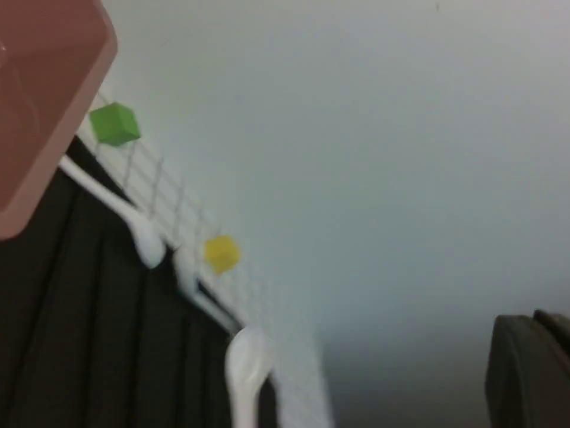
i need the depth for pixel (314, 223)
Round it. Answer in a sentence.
From the lens, pixel (314, 223) is about 32 in away.
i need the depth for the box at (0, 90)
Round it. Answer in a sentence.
From the lens, the box at (0, 90) is about 17 in away.
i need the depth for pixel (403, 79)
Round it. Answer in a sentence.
From the lens, pixel (403, 79) is about 26 in away.
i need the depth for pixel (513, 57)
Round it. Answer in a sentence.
From the lens, pixel (513, 57) is about 25 in away.
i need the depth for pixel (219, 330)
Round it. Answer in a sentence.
From the lens, pixel (219, 330) is about 26 in away.
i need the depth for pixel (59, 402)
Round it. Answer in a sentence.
From the lens, pixel (59, 402) is about 15 in away.
